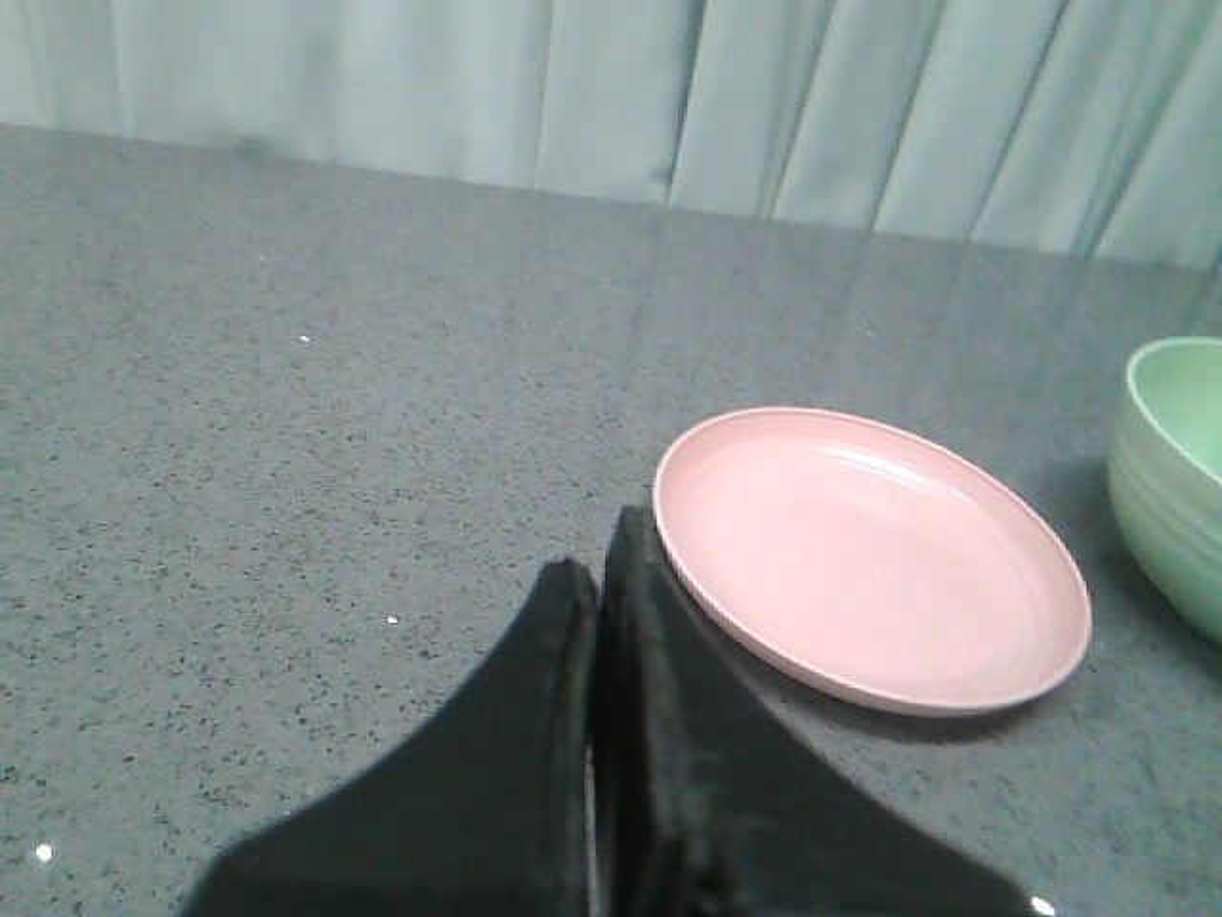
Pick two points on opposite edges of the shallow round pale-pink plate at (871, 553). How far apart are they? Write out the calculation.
True size ≈ 19.3 cm
Edge pixels: (657, 472), (1084, 655)
Apparent size = √((1084 − 657)² + (655 − 472)²) = 465 px
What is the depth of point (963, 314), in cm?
72.4
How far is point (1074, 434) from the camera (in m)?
0.593
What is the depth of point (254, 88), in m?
0.729
